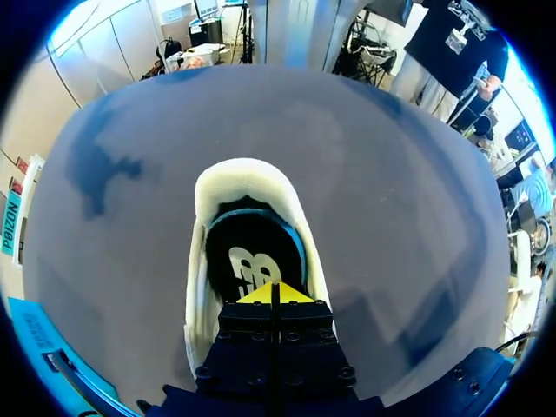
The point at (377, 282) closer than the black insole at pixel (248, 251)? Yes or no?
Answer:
no
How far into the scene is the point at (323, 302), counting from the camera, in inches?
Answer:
approx. 3.3in
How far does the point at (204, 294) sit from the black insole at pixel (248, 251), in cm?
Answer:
approx. 3.7cm
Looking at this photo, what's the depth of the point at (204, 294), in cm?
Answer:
approx. 9.1cm
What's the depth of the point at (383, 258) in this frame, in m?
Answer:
approx. 0.180m
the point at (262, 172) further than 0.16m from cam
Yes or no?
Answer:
no
